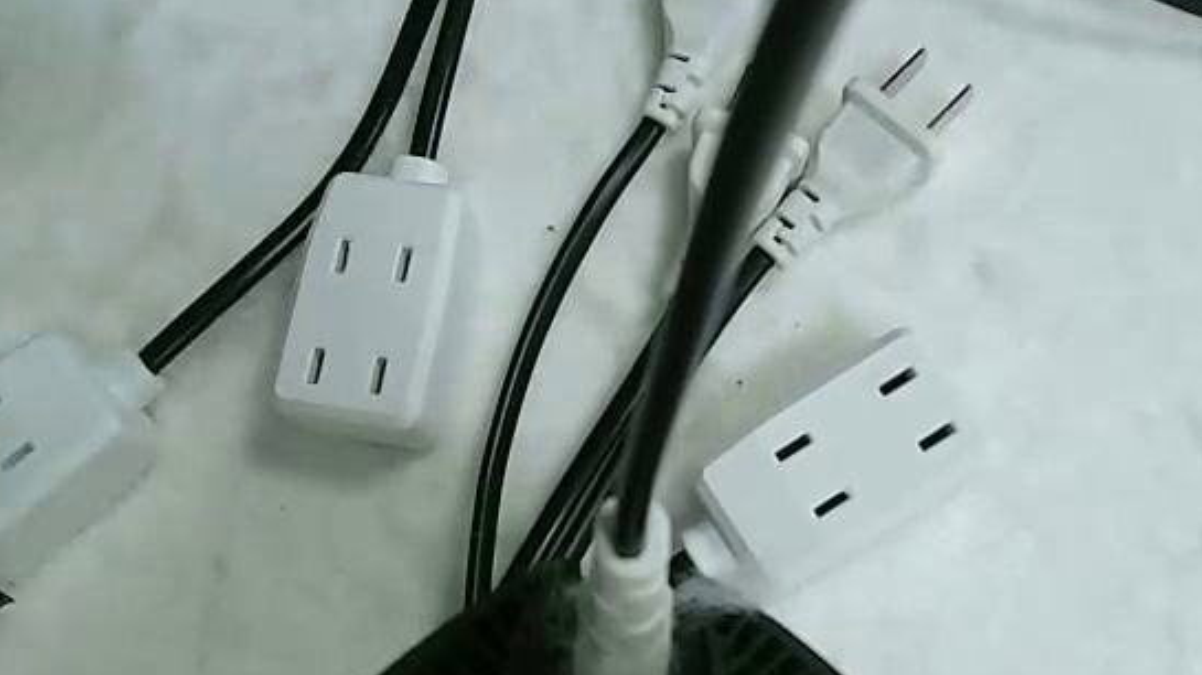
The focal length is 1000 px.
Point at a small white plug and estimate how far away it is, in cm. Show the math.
Pixel: (878, 146)
Opposite edges: (819, 137), (907, 191)
Apparent span = √((907 - 819)² + (191 - 137)²) = 103 px
Actual span ≈ 2.1 cm
Distance = focal length × actual span / apparent span = 1000 × 2.1 / 103 = 20.4 cm
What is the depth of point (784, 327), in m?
0.200
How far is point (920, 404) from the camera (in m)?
0.174
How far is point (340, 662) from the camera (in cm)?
19.0
